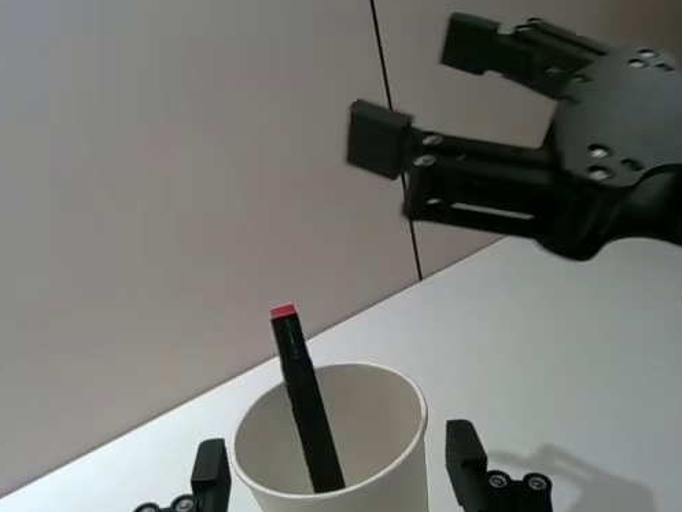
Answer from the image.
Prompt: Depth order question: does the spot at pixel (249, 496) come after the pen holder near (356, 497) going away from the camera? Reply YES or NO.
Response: YES

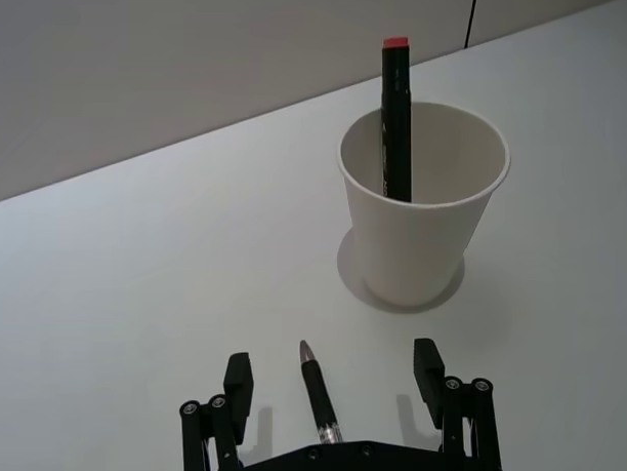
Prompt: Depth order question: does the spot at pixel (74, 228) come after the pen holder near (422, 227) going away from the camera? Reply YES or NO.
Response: YES

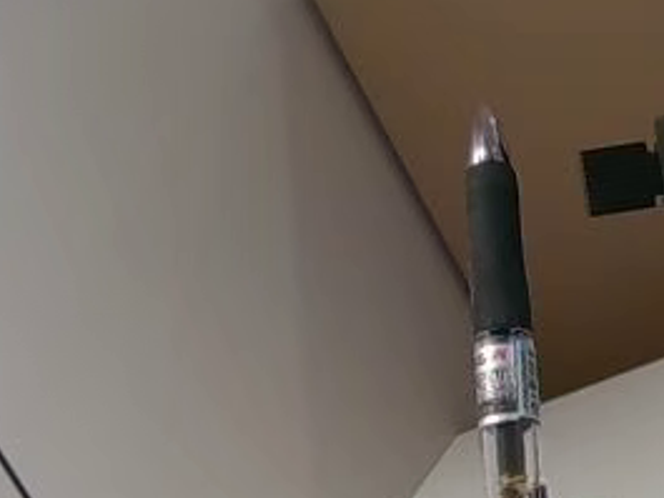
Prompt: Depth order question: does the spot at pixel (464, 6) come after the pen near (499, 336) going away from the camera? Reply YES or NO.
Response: YES

